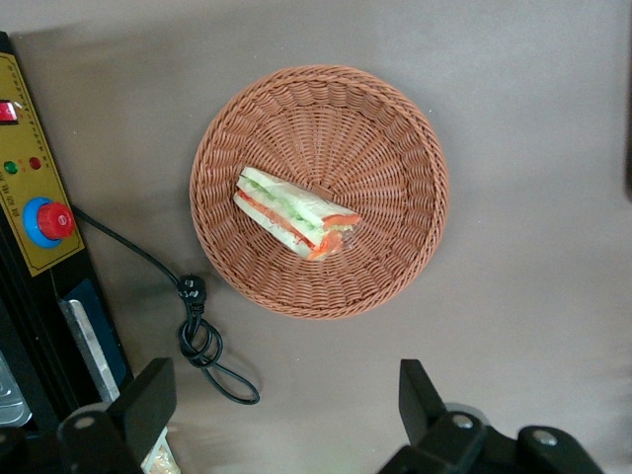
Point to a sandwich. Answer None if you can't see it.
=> 297,211
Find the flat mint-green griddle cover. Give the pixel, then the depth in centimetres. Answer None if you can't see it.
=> None
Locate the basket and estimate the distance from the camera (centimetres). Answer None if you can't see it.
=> 395,138, 44 centimeters
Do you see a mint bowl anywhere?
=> no
